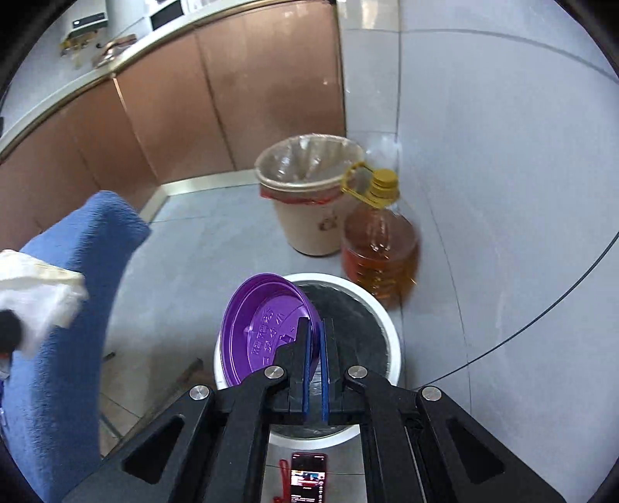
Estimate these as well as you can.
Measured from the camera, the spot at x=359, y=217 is 450 millimetres away.
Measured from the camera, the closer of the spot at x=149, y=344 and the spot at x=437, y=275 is the spot at x=437, y=275.
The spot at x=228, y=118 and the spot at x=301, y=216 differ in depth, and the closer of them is the spot at x=301, y=216.
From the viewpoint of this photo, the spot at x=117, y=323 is 630 millimetres away.
